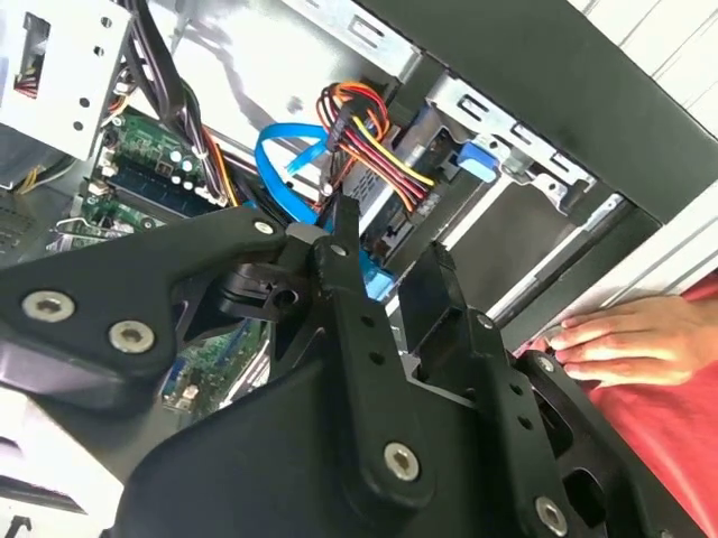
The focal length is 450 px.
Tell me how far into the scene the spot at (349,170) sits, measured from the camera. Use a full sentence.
The estimated depth of the spot at (349,170) from the camera is 0.279 m.
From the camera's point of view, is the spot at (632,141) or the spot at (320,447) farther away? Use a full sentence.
Between the spot at (632,141) and the spot at (320,447), the one that lies farther from the camera is the spot at (632,141).
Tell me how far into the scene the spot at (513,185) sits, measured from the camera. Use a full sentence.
The picture puts the spot at (513,185) at a depth of 0.291 m.
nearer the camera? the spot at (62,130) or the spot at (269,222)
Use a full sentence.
In the comparison between the spot at (62,130) and the spot at (269,222), the closer to the camera is the spot at (269,222).
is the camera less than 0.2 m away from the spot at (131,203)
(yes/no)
no
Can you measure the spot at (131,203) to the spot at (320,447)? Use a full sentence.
The distance from the spot at (131,203) to the spot at (320,447) is 0.321 m.
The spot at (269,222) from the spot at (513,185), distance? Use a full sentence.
distance from the spot at (269,222) to the spot at (513,185) is roughly 0.217 m
